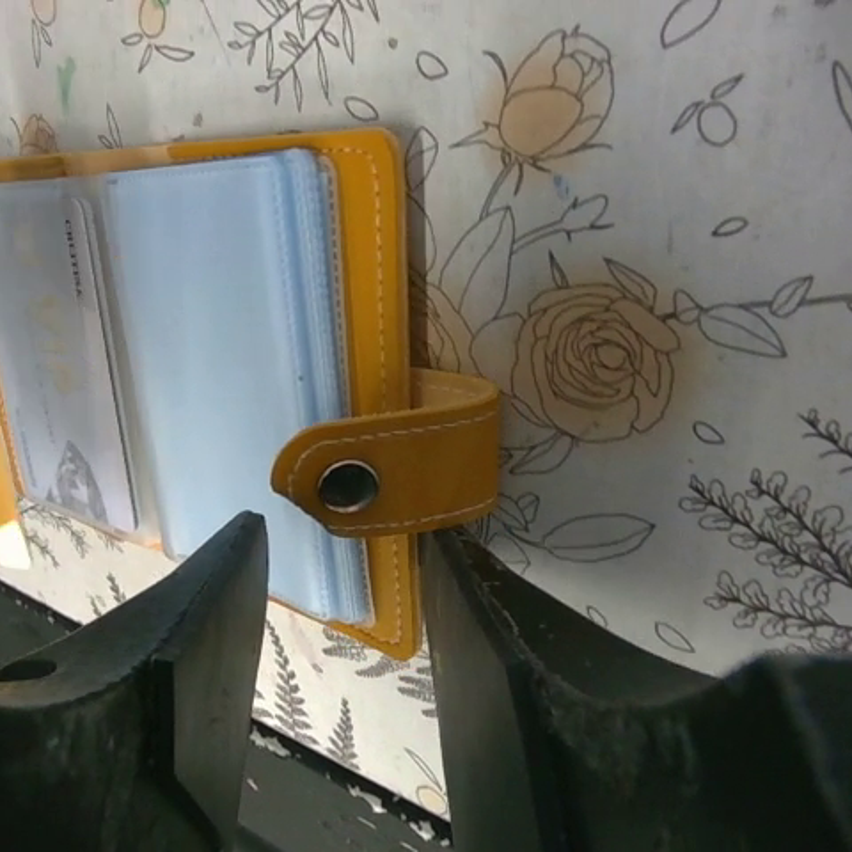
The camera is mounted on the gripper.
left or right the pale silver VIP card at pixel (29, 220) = Left.
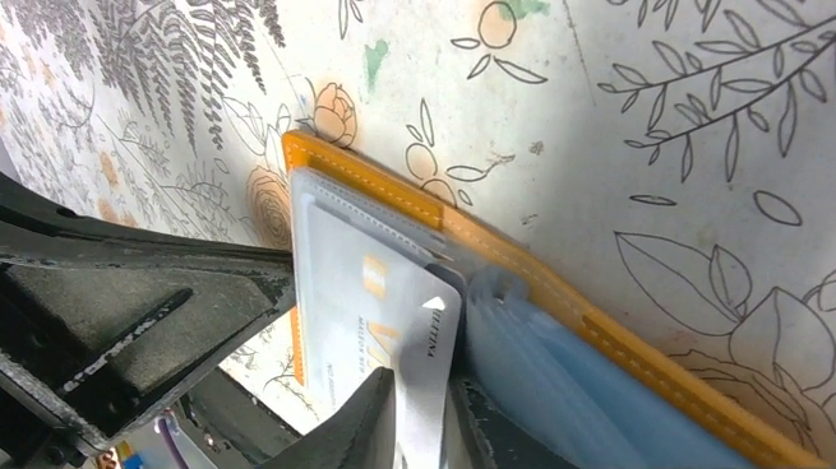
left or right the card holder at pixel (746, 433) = Right.
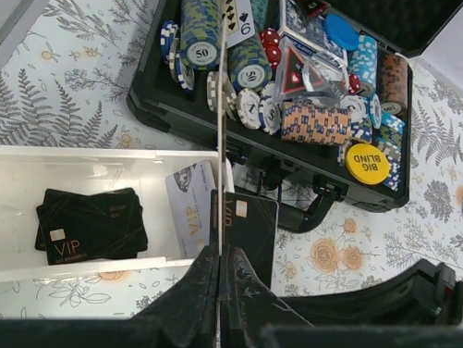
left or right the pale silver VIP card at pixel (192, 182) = Left.
